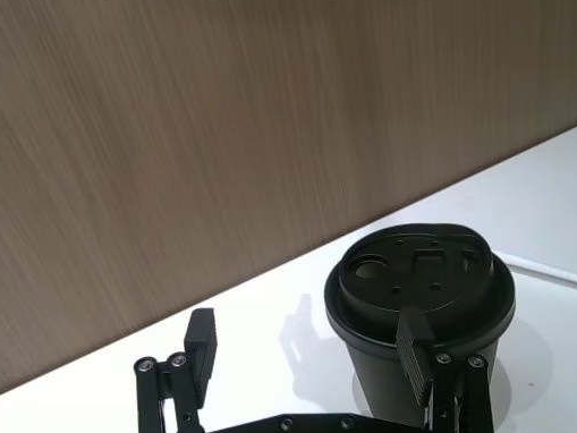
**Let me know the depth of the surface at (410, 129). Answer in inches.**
17.0 in.

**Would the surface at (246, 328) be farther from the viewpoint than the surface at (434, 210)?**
Nope.

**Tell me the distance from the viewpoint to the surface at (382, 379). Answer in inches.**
8.2 in.

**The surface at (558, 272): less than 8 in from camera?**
Nope.

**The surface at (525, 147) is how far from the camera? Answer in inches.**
20.6 in.

